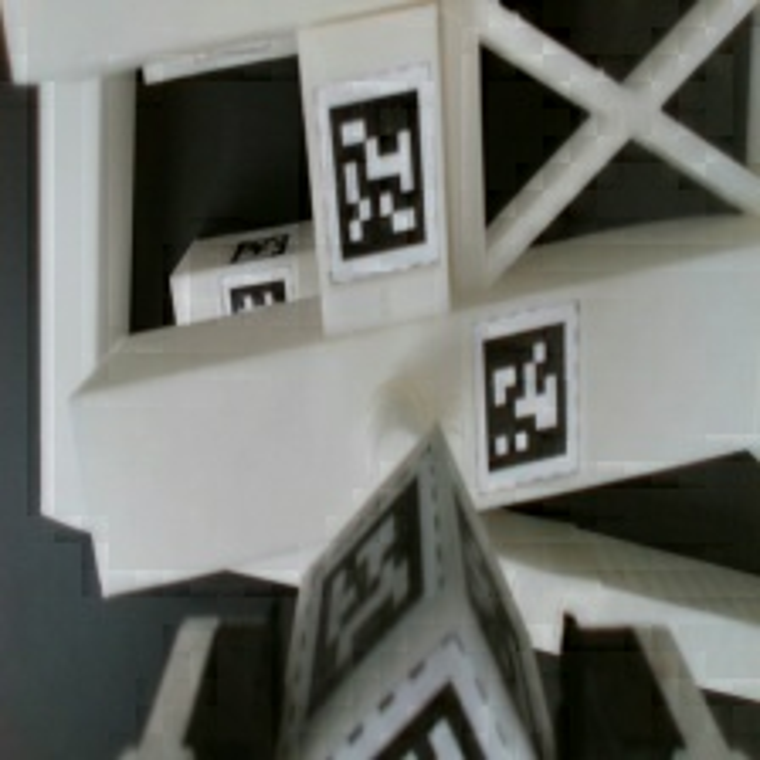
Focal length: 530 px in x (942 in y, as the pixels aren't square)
- Looking from the camera, where would a wedge on the block seen at column 229, row 276 stop it from drifting sideways into the square tag seen at column 527, row 361, left or right?
- right
- From the camera's view, the block seen at column 229, row 276 is on which side of the square tag seen at column 527, row 361: right or left?
- left
- Suppose a person claims the square tag seen at column 527, row 361 is farther from the lens than the block seen at column 229, row 276. Is that person wrong or right?
- wrong
